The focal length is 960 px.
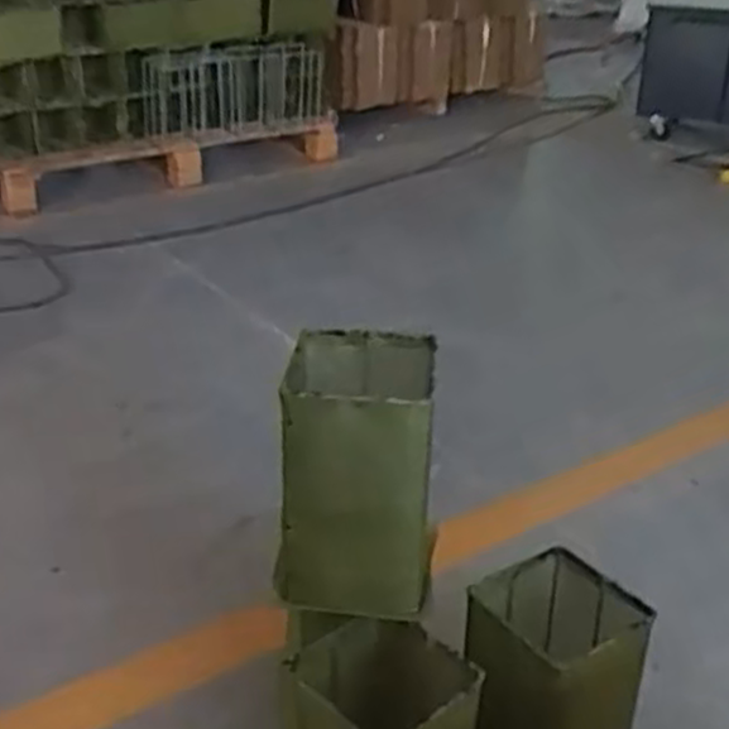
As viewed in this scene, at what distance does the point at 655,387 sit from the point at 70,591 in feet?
3.852

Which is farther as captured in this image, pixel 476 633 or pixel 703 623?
pixel 703 623

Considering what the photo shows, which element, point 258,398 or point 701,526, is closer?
point 701,526

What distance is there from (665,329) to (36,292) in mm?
1468

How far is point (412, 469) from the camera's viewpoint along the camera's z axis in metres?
0.913

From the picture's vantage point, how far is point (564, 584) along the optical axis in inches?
41.27

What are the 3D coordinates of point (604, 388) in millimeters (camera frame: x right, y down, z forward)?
(465, 47, 1902)

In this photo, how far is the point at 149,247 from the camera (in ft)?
8.363

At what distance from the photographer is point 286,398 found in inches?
34.39

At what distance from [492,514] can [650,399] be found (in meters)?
0.537

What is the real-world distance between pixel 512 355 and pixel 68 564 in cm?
100.1

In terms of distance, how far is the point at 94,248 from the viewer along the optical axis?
2.520 metres

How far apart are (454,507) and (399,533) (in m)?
0.711

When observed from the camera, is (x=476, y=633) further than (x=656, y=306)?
No

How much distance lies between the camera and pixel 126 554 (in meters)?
1.539

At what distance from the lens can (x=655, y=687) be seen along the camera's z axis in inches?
45.92

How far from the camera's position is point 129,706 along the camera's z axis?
1.168 m

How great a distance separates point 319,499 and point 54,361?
1064 millimetres

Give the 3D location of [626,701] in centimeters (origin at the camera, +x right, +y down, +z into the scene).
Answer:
(25.0, 32.3, 93.2)

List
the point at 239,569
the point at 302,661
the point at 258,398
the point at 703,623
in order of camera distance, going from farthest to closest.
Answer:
the point at 258,398 → the point at 239,569 → the point at 703,623 → the point at 302,661

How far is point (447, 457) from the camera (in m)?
1.636

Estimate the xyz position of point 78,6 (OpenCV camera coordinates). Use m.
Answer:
(-0.808, -1.012, 2.698)

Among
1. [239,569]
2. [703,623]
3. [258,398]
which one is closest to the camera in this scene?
[703,623]
